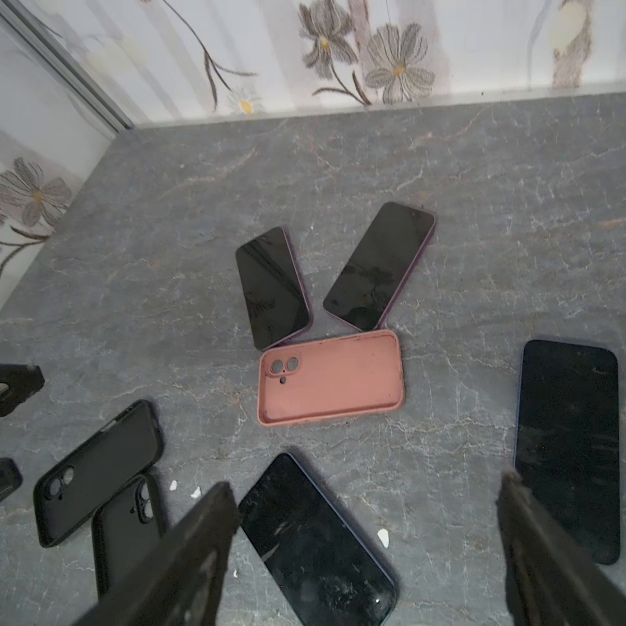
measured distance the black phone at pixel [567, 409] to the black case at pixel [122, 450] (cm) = 44.8
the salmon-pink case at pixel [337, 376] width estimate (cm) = 7.5
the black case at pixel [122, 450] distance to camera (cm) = 39.1
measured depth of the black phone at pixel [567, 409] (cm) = 28.0
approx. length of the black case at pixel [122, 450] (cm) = 16.0
